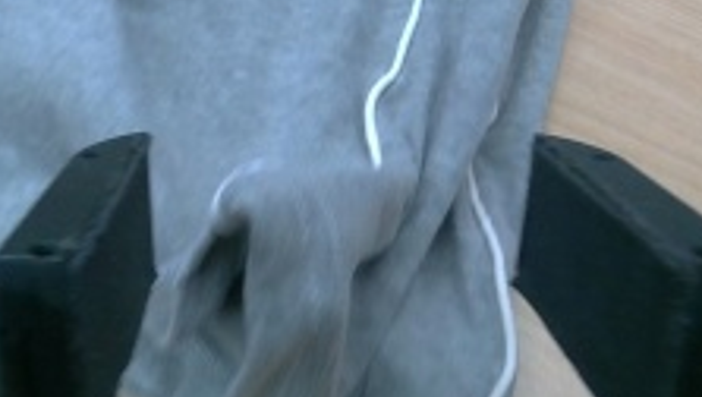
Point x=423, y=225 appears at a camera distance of 187 mm.
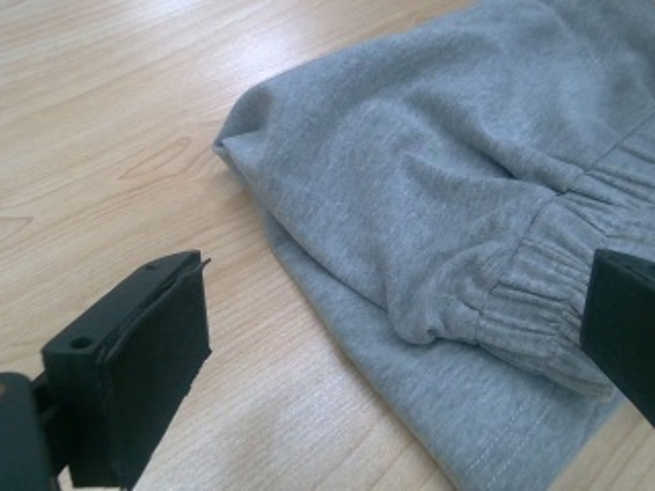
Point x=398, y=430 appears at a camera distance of 144 mm.
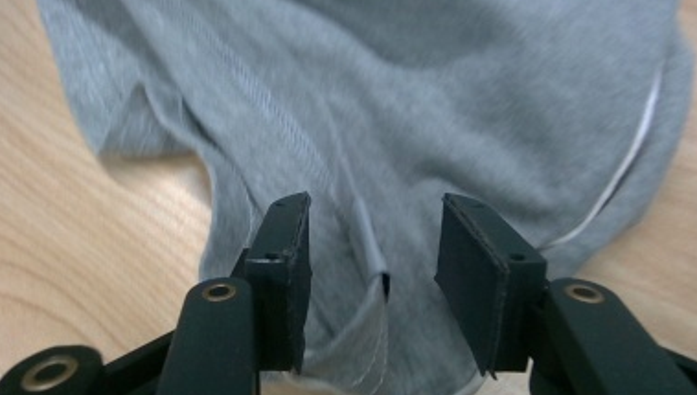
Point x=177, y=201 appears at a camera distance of 142 mm.
